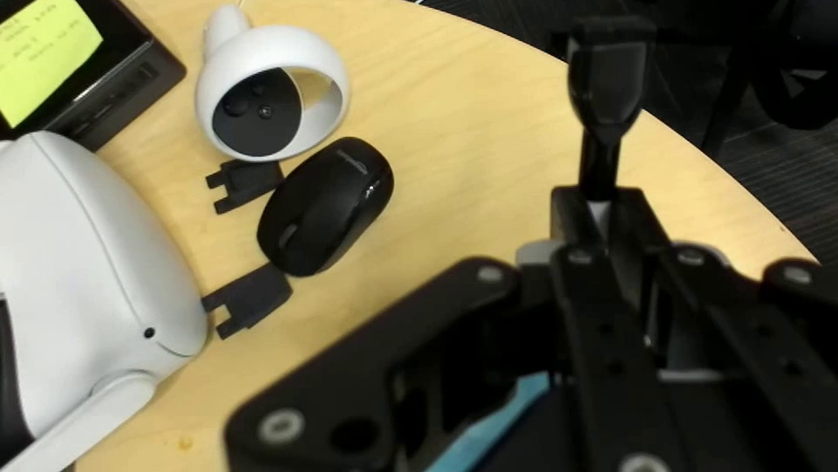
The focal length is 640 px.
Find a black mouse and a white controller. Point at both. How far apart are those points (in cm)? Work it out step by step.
Black mouse: at (326, 206), depth ≈ 38.7 cm
White controller: at (274, 92), depth ≈ 42.2 cm
Difference across the image ≈ 8.4 cm
Depth difference = 42.2 - 38.7 = 3.5 cm
Total distance = √(difference across the image² + depth difference²) = √(8.4² + 3.5²) = 9.1 cm
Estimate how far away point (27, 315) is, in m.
0.312
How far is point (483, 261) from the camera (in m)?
0.122
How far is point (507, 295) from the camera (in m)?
0.116
